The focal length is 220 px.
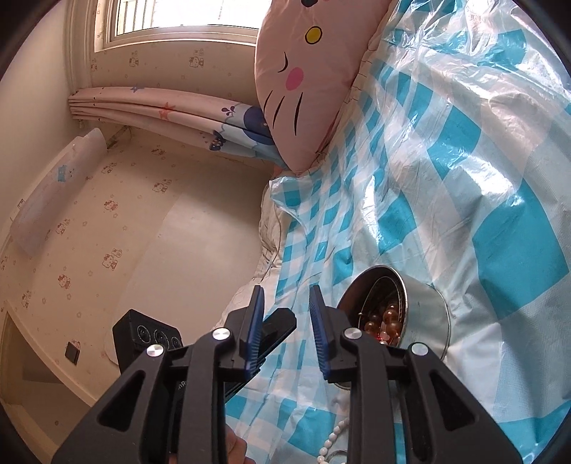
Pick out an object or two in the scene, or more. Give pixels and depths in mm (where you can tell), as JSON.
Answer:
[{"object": "white strand", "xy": [333, 439]}, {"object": "tin", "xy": [424, 306], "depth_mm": 113}]

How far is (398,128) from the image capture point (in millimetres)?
249

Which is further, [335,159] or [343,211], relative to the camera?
[335,159]

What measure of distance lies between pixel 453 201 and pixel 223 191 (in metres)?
1.211

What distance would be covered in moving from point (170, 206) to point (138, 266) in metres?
0.381

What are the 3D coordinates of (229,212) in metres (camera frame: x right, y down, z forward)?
(-0.305, -0.144, 1.138)

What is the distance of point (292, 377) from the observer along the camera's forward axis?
1.057 ft

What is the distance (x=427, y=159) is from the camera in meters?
0.159

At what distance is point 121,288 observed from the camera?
0.789m

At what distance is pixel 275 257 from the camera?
0.758 meters

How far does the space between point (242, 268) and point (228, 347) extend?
94.0cm

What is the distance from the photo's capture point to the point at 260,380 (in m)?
0.376

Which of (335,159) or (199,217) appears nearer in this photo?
(335,159)

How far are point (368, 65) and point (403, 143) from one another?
0.482 meters

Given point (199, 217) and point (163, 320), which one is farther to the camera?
point (199, 217)

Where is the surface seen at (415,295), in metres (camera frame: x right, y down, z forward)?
(0.079, 0.034, 0.115)

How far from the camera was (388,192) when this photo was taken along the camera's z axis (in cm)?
24.5

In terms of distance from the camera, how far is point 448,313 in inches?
4.45
